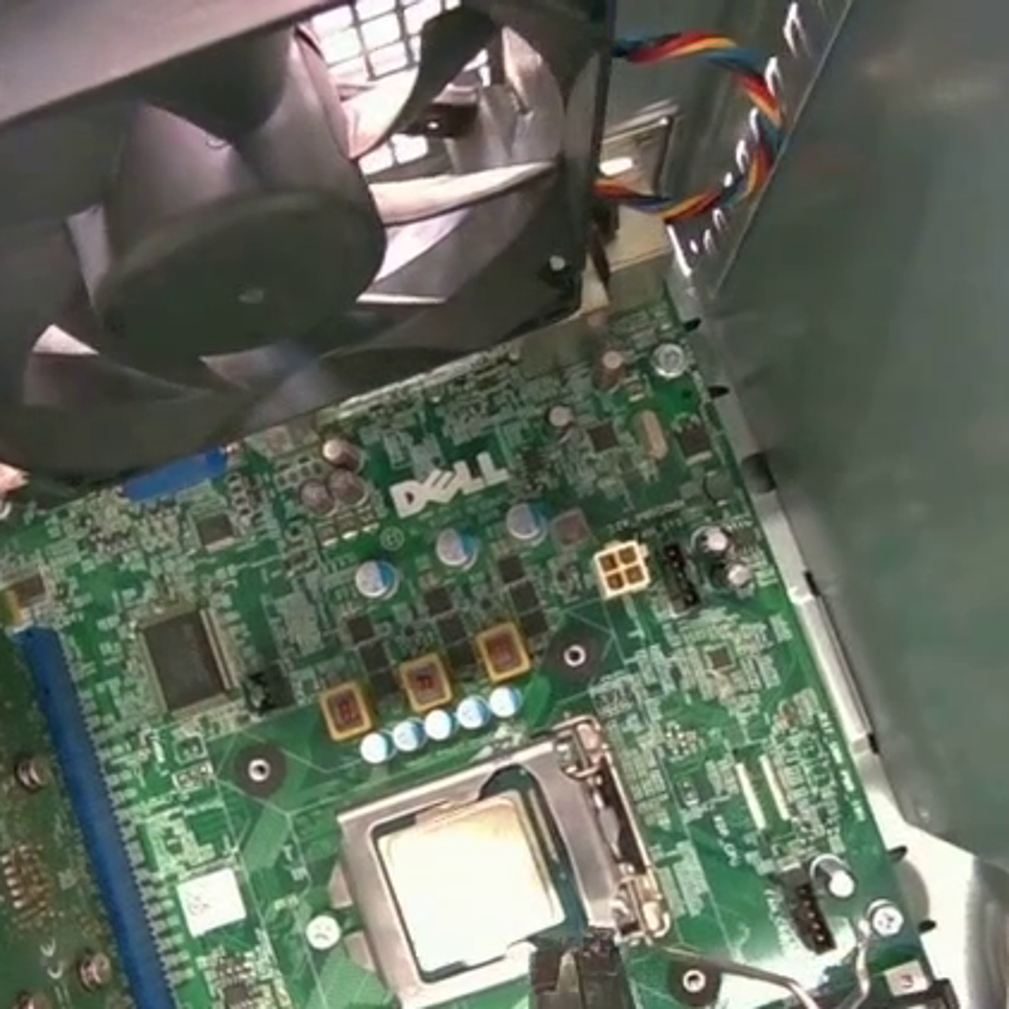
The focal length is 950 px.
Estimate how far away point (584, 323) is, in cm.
20.7
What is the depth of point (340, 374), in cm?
16.6
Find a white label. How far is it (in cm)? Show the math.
Location: (477, 477)
Edge pixels: (393, 503), (499, 466)
Apparent size = √((499 − 393)² + (503 − 466)²) = 112 px
Real size ≈ 2.6 cm
Distance = focal length × real size / apparent size = 950 × 2.6 / 112 = 22.1 cm
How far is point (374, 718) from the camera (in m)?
0.210
